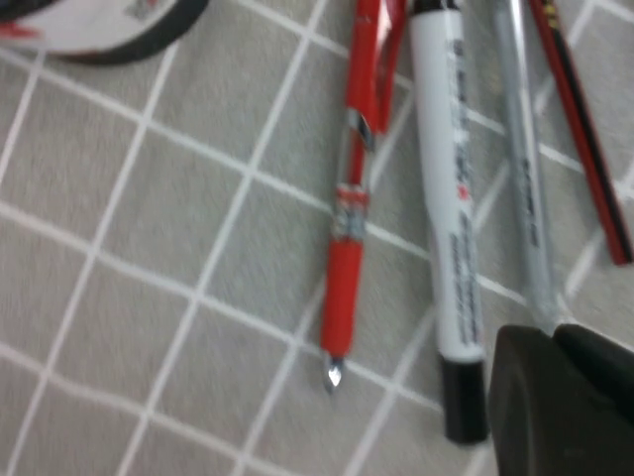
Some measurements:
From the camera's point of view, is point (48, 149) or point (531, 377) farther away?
point (48, 149)
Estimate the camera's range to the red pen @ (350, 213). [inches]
7.8
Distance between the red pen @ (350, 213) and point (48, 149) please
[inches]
4.2
